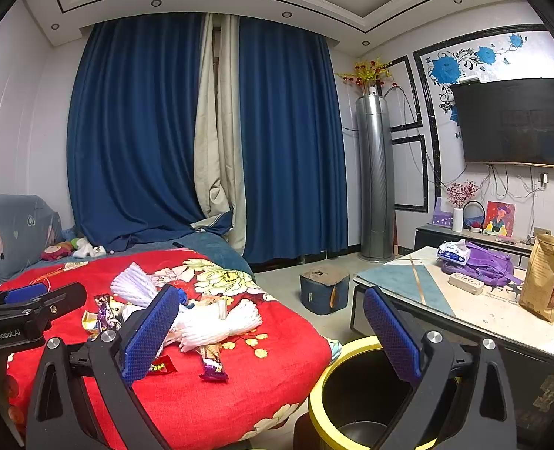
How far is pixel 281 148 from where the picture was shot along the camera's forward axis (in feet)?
6.739

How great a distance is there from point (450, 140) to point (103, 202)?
3090mm

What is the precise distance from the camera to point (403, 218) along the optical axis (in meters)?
2.281

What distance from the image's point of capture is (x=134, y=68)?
1.353m

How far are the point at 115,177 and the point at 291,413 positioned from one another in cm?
187.1

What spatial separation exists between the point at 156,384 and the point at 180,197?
5.701ft

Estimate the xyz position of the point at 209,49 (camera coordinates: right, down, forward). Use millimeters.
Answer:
(-620, -1646, 1579)

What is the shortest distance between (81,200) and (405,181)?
3064 millimetres

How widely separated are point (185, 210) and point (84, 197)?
34.95 inches

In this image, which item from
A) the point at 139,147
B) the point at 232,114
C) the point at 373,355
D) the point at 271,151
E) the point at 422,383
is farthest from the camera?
the point at 271,151

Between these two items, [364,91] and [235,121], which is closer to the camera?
[235,121]

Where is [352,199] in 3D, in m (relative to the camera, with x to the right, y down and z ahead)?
(0.865, -0.292, 2.480)

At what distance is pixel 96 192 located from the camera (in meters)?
1.328

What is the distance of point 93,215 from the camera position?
130.0 centimetres

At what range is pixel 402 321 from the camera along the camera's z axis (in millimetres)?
79

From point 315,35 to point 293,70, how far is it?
0.678 meters

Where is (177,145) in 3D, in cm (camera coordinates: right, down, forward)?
(-82.3, -65.7, 167.6)

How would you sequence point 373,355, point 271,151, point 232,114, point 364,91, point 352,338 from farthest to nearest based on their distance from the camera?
1. point 364,91
2. point 271,151
3. point 232,114
4. point 352,338
5. point 373,355

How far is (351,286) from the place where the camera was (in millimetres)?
1665

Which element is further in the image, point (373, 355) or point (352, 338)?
point (352, 338)

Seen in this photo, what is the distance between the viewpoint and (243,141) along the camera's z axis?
6.422ft

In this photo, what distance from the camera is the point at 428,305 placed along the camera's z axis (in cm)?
58.4

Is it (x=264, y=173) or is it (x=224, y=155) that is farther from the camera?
(x=264, y=173)
